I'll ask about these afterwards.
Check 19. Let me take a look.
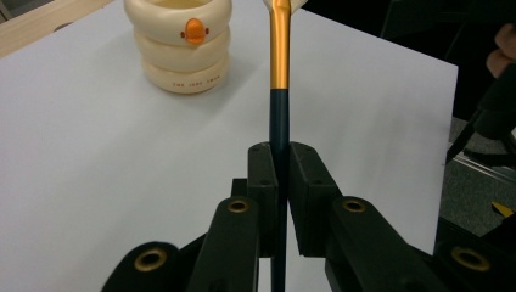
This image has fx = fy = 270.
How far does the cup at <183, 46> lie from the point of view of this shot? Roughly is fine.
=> 25 centimeters
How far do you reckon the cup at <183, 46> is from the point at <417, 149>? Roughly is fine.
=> 28 centimeters
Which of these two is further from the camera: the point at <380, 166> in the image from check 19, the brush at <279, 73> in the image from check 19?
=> the point at <380, 166> in the image from check 19
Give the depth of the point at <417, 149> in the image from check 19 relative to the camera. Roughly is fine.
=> 31 centimeters
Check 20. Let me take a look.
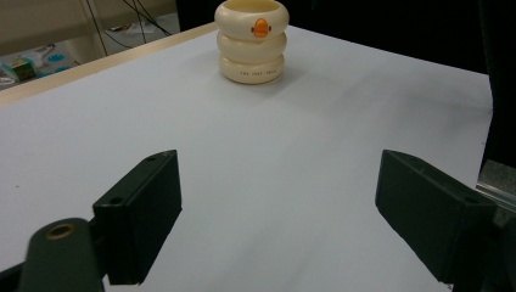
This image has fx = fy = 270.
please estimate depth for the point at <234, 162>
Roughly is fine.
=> 28 centimeters
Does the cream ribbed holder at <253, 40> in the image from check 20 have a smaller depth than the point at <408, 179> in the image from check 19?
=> no
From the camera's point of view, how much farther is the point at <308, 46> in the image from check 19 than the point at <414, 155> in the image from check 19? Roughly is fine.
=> 9 centimeters
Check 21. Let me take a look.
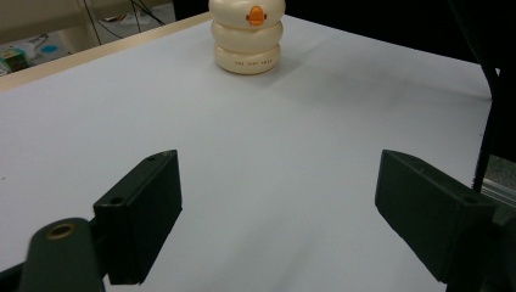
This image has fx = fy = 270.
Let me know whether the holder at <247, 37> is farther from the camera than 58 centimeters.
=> no
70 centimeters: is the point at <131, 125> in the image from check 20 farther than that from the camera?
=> no
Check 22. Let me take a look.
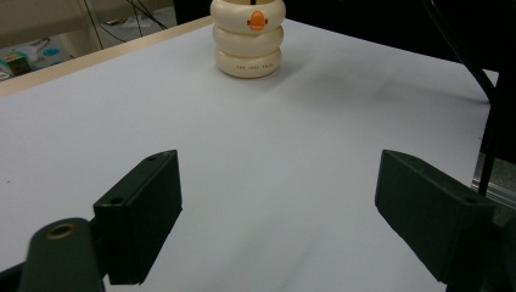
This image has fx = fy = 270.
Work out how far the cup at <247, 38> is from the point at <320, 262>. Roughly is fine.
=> 28 centimeters
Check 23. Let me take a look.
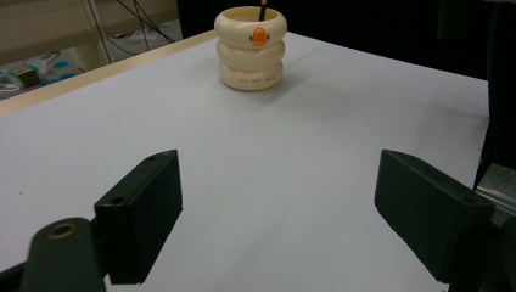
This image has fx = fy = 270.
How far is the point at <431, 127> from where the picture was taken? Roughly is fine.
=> 34 centimeters
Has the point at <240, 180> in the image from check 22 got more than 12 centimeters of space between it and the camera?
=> yes
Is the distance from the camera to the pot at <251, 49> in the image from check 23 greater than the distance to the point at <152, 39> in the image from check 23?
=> no
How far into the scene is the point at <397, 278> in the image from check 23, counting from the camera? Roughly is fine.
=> 20 centimeters
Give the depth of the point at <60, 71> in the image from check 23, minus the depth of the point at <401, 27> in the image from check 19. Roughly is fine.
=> 173 centimeters
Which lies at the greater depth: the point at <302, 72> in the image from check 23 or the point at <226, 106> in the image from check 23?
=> the point at <302, 72> in the image from check 23
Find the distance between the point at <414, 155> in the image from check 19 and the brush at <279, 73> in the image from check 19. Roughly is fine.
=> 28 centimeters
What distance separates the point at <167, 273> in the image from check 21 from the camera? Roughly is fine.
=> 18 centimeters
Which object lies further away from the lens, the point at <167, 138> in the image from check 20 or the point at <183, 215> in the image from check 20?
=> the point at <167, 138> in the image from check 20
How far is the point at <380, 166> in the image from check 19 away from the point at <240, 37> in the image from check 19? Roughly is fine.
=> 26 centimeters
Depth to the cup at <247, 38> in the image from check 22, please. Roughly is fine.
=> 35 centimeters
